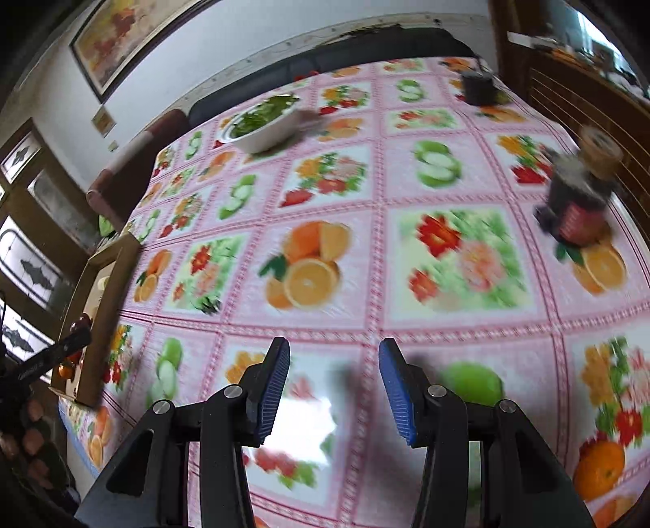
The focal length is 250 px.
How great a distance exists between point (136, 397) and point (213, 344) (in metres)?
0.127

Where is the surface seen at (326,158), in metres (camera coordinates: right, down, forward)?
(-0.007, -0.151, 0.285)

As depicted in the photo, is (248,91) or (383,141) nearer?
(383,141)

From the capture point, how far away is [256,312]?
0.192 meters

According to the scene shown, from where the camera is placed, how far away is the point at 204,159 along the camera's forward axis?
0.444m

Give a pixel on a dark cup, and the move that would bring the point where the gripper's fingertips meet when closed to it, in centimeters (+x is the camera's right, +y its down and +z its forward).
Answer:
(479, 87), offset (22.3, -32.6, 11.4)

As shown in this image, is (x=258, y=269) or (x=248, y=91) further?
(x=248, y=91)

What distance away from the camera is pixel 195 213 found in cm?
32.8

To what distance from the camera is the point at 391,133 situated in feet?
0.910

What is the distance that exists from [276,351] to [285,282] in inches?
3.92

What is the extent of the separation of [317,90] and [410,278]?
1.468 feet

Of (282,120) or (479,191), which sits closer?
(479,191)

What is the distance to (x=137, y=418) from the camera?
6.49 inches

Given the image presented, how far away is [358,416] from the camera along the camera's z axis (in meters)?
0.127

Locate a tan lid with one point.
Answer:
(601, 153)

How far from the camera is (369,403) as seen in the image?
129 mm

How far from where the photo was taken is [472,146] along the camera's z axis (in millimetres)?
217

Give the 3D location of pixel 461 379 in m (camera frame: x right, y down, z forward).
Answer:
(0.073, 0.056, 0.119)

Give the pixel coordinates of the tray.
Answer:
(102, 284)

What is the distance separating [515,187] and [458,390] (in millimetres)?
186
